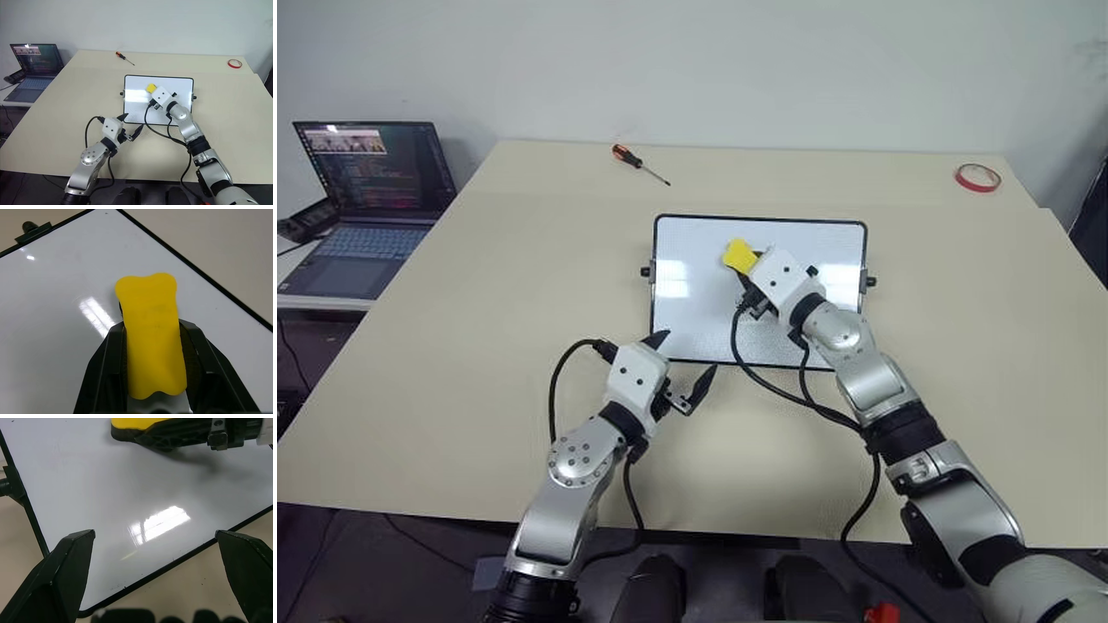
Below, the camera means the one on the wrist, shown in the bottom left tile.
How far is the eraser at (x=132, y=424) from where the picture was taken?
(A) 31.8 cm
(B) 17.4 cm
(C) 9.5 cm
(B)
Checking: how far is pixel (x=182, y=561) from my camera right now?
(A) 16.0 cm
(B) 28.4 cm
(A)
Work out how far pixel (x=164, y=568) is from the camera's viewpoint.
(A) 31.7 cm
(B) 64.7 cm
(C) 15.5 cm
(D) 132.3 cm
(C)
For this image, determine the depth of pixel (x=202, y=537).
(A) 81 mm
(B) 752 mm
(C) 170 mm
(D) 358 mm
(C)
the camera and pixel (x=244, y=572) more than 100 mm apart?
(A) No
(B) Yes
(A)
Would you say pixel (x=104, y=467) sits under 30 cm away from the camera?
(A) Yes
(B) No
(A)
